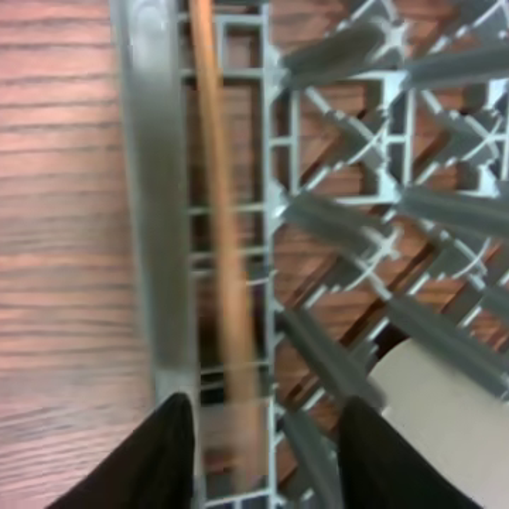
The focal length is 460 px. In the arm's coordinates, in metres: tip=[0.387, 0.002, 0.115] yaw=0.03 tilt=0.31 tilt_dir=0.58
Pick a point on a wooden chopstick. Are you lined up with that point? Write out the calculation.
Wooden chopstick: pixel (219, 269)
Spot straight below the gripper: (196, 267)
Error right in the image ≈ 0.011 m
Error up in the image ≈ -0.001 m
Image right, in the arm's axes = (cos(yaw), sin(yaw)) = (cos(0.03), sin(0.03)) = (1.000, 0.030)
Image up, in the arm's axes = (-sin(yaw), cos(yaw)) = (-0.030, 1.000)
Move = error right × image right + error up × image up = 0.011 × (1.000, 0.030) + (-0.001) × (-0.030, 1.000) = (0.011, -0.001) m
New position = tip + move = (0.387, 0.002) + (0.011, -0.001) = (0.398, 0.001) m
Length of the move = √(0.011² + (-0.001)²) = 0.011 m
Lined up (within 0.02 m)? 0.011 < 0.02, so yes
